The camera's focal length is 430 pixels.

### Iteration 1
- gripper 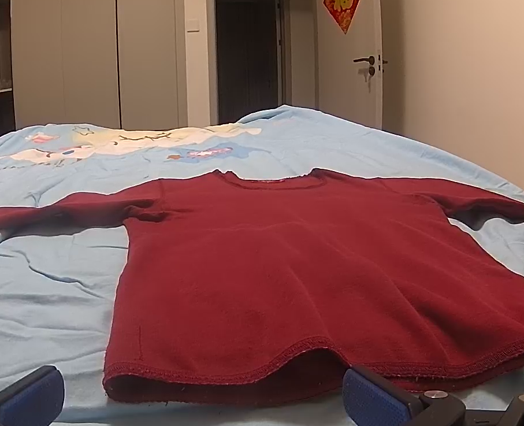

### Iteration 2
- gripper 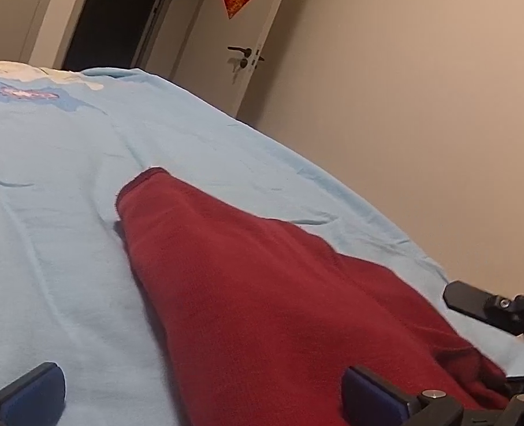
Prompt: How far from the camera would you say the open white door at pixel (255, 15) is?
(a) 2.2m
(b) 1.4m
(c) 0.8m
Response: (a) 2.2m

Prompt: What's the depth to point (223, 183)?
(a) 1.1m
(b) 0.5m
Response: (b) 0.5m

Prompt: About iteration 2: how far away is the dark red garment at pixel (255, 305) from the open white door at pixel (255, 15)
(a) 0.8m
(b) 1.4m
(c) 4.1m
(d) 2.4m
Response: (d) 2.4m

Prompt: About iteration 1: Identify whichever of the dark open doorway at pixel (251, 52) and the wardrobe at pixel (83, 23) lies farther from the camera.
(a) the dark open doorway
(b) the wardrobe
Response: (a) the dark open doorway

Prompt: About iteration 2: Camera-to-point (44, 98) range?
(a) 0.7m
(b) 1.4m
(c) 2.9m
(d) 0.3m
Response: (a) 0.7m

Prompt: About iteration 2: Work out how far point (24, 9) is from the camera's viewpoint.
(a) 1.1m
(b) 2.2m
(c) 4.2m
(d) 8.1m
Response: (b) 2.2m

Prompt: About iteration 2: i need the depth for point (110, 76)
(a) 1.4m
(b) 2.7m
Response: (a) 1.4m

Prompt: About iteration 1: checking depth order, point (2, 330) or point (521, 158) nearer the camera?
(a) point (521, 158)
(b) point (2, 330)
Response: (b) point (2, 330)

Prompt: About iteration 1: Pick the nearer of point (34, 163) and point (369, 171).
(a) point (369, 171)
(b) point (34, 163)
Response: (a) point (369, 171)

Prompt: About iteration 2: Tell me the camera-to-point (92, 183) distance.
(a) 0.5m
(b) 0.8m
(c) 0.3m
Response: (c) 0.3m

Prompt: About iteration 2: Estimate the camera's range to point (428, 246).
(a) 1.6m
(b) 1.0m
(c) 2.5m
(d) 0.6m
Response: (a) 1.6m

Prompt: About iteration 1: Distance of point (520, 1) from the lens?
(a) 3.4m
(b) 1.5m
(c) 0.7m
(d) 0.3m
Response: (b) 1.5m

